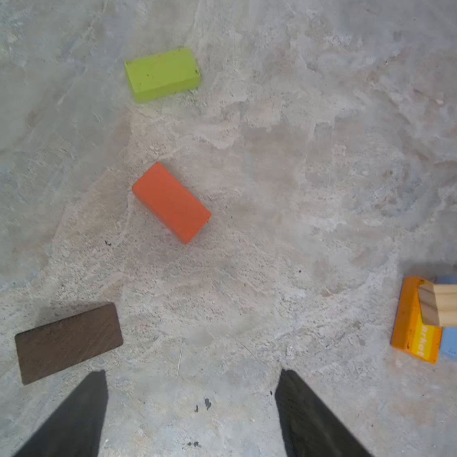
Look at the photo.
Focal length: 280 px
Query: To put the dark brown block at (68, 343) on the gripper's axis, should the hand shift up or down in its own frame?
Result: Down
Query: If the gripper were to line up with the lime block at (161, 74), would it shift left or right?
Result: Left
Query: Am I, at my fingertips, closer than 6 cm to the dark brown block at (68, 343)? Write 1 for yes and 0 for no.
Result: 0
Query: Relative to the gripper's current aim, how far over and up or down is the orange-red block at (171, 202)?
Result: 1.4 cm to the left, then 0.6 cm up
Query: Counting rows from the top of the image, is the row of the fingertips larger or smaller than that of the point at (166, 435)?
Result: Smaller
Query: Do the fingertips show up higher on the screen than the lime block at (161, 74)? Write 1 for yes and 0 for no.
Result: 0
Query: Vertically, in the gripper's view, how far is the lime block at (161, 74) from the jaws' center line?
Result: 9.1 cm up
